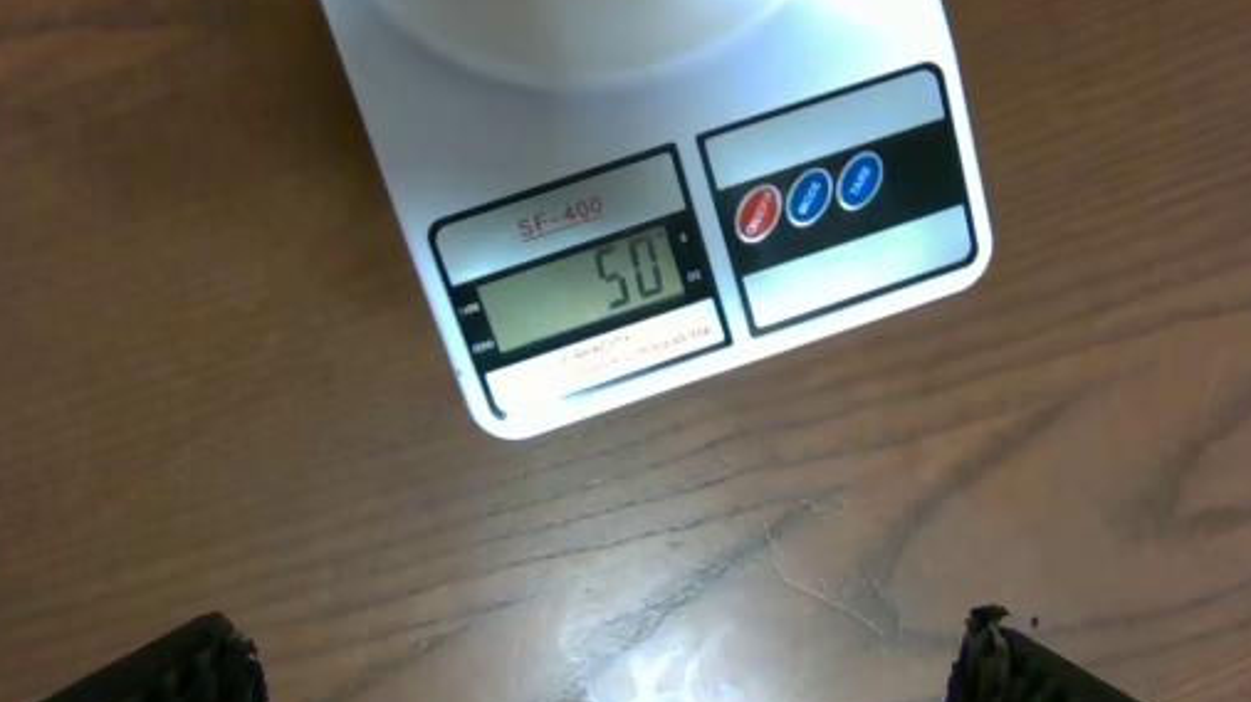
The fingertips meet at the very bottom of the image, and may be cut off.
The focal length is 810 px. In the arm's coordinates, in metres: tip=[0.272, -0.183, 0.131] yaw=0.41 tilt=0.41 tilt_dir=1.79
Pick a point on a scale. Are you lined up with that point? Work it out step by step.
Scale: pixel (656, 184)
Where the gripper would land: (568, 480)
Gap right in the picture ≈ 0.021 m
Gap up in the picture ≈ 0.080 m
Picture right, in the arm's axes = (cos(yaw), sin(yaw)) = (cos(0.41), sin(0.41)) = (0.917, 0.399)
Picture up, in the arm's axes = (-sin(yaw), cos(yaw)) = (-0.399, 0.917)
Move = gap right * picture right + gap up * picture up = 0.021 * (0.917, 0.399) + 0.080 * (-0.399, 0.917) = (-0.013, 0.082) m
Goal = tip + move = (0.272, -0.183) + (-0.013, 0.082) = (0.259, -0.101) m
Length of the move = sqrt((-0.013)^2 + 0.082^2) = 0.083 m
Lined up (within 0.02 m)? 0.083 >= 0.02, so no
